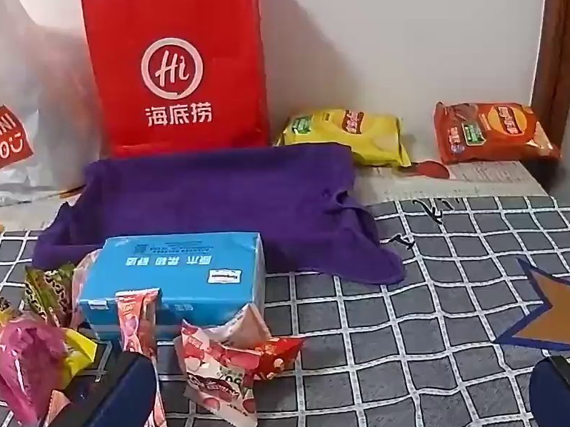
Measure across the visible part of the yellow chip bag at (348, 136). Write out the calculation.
Physical size ≈ 16.7 cm
Edges: (284, 129), (401, 142)
Size in pixels = √((401 − 284)² + (142 − 129)²) = 118 px
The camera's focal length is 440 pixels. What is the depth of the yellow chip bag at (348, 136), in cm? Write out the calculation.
Distance from the camera = focal length × physical size / size in pixels = 440 × 16.7 / 118 = 62.3 cm
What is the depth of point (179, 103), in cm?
53.8
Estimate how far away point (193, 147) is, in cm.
57.5
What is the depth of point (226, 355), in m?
0.277
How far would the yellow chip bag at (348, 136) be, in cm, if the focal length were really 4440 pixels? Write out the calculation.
Distance from the camera = focal length × physical size / size in pixels = 4440 × 16.7 / 118 = 628.4 cm
